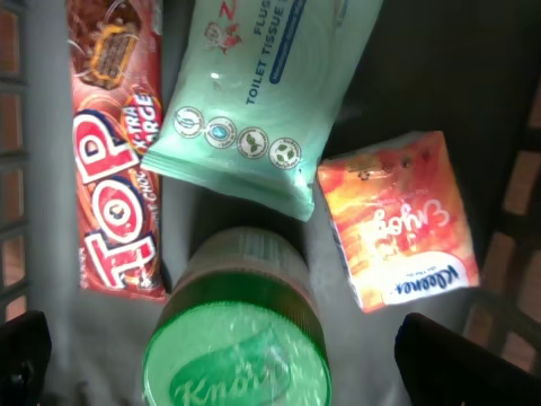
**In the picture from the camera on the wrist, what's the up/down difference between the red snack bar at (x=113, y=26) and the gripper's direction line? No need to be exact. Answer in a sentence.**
The red snack bar at (x=113, y=26) is 3in up.

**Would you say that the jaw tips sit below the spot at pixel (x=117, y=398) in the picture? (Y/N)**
N.

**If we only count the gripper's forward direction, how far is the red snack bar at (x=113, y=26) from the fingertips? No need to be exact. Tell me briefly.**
5in in the pointing direction.

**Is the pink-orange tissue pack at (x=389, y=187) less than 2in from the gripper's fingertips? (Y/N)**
N

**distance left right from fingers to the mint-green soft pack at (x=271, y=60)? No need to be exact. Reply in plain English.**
1in to the right to line up with the mint-green soft pack at (x=271, y=60).

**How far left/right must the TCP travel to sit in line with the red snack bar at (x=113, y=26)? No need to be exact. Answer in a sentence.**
That's 2in to the left.

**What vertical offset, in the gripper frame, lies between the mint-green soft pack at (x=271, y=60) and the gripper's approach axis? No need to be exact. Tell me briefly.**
Estimate: 2in up.

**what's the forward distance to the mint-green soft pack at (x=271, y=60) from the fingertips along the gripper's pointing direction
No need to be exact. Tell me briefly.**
4in forward.

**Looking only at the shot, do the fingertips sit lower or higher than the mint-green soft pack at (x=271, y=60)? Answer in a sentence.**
In the shot, the fingertips appear lower than the mint-green soft pack at (x=271, y=60).

